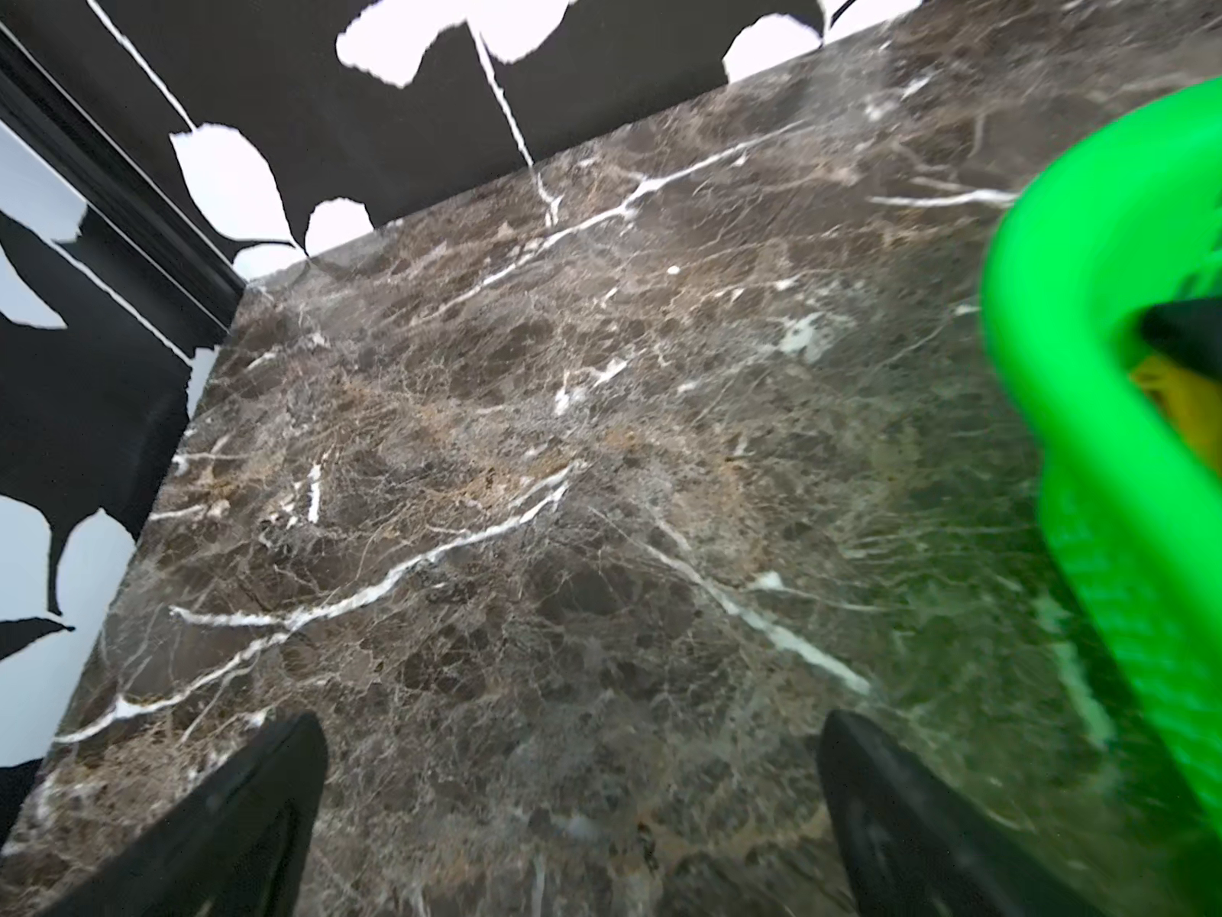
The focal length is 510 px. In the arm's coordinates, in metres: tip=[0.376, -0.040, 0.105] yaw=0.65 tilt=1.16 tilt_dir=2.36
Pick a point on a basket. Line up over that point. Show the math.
Basket: pixel (1173, 208)
Spot straight below the gripper: (659, 796)
Error right in the image ≈ 0.152 m
Error up in the image ≈ 0.097 m
Image right, in the arm's axes = (cos(yaw), sin(yaw)) = (cos(0.65), sin(0.65)) = (0.796, 0.605)
Image up, in the arm's axes = (-sin(yaw), cos(yaw)) = (-0.605, 0.796)
Move = error right * image right + error up * image up = 0.152 * (0.796, 0.605) + 0.097 * (-0.605, 0.796) = (0.062, 0.169) m
Goal = tip + move = (0.376, -0.040) + (0.062, 0.169) = (0.438, 0.129) m
Distance to move = sqrt(0.062^2 + 0.169^2) = 0.180 m
Lined up already (within 0.02 m)? 0.180 >= 0.02, so no
